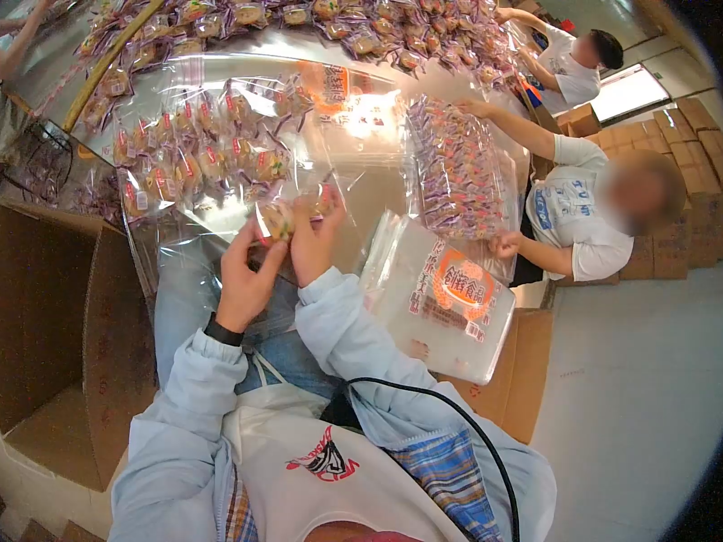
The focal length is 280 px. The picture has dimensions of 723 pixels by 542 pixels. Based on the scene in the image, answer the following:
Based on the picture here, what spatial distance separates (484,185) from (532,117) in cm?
81.2

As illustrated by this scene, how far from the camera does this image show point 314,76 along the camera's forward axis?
0.46 m

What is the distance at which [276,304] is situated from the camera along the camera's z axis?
0.51 m

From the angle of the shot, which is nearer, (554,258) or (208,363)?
(208,363)

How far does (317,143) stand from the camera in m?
0.47

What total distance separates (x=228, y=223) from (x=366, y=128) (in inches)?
12.94

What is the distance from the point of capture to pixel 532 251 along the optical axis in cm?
63.8

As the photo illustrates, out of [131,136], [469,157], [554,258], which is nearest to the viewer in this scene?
[131,136]

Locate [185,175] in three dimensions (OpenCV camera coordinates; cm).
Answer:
(-24.2, -13.5, 31.5)

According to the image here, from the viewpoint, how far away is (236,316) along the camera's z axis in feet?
1.04

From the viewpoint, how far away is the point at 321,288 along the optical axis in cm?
34.4

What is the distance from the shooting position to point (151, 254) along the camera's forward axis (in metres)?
0.30

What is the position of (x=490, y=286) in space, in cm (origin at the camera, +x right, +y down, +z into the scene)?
(29.7, 3.6, 59.3)

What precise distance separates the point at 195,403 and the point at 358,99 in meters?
0.62

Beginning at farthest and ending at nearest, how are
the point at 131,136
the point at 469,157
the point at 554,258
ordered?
the point at 554,258 > the point at 469,157 > the point at 131,136

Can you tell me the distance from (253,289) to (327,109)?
0.39m

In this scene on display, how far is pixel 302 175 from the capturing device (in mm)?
457

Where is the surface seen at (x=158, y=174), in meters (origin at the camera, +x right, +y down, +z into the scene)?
(-0.274, -0.134, 0.288)

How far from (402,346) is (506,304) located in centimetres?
32.0

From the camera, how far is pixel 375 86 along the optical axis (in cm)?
52.1

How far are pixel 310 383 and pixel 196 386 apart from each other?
0.764 ft

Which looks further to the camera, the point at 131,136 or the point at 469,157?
the point at 469,157

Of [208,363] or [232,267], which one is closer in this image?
[208,363]
